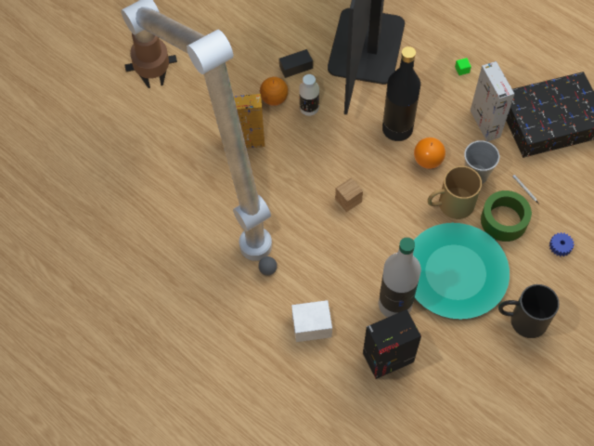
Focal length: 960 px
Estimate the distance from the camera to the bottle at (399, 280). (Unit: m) Around 1.94 metres.
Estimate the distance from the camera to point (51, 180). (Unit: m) Around 2.29 metres.
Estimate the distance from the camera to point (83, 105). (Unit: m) Around 2.39 metres.
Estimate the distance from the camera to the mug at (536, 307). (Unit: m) Around 2.12 metres.
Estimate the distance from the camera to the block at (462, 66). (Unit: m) Around 2.39 metres.
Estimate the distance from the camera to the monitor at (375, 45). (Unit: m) Around 2.40 metres.
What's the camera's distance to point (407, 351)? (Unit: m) Around 1.98 metres.
